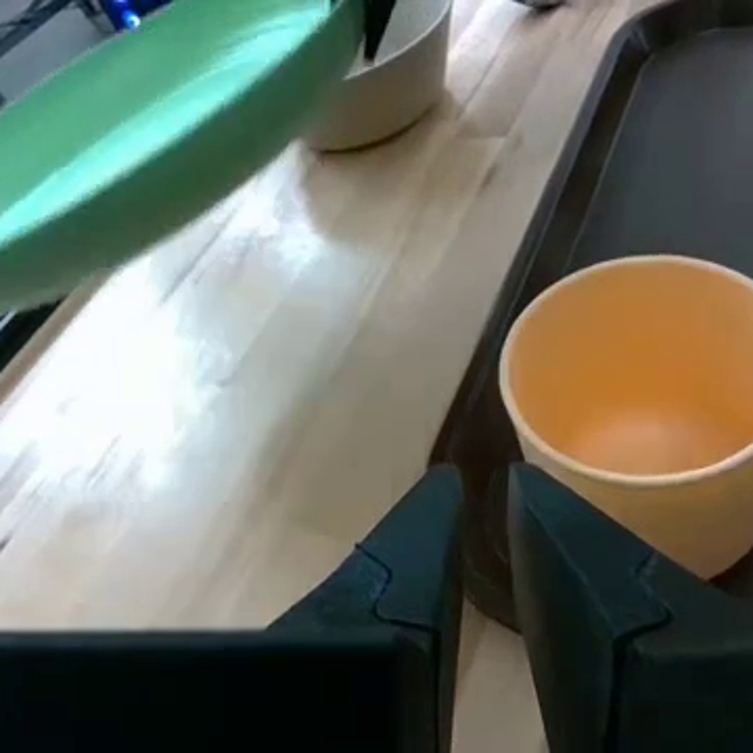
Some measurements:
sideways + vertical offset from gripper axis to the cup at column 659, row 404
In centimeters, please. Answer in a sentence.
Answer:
To line the gripper up with the cup at column 659, row 404 in its own frame, it should move 7.7 centimetres right and 4.1 centimetres down.
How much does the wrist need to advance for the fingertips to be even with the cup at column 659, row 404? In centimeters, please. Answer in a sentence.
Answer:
To be level with the cup at column 659, row 404, the gripper must still advance 14.3 centimetres.
